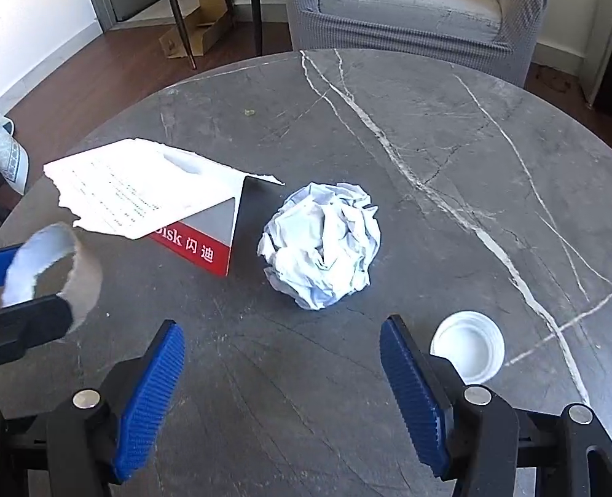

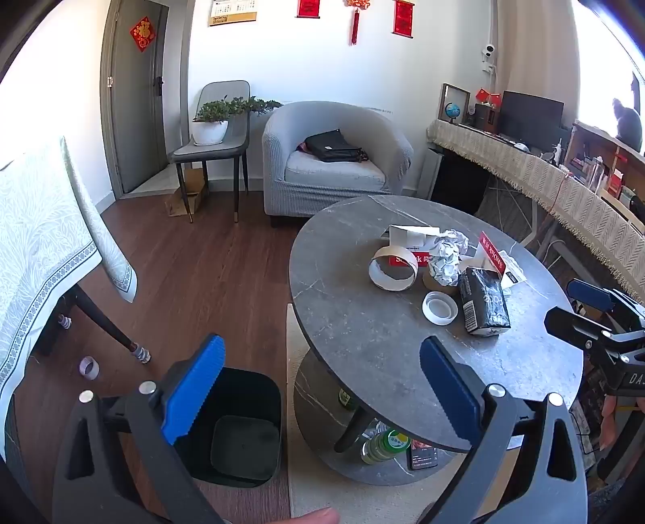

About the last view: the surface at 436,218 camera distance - 17 inches
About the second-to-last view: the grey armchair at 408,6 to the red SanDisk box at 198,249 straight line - 35 inches
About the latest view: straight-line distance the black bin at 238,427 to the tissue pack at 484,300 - 25 inches
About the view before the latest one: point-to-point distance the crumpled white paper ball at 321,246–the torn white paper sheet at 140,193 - 3 inches
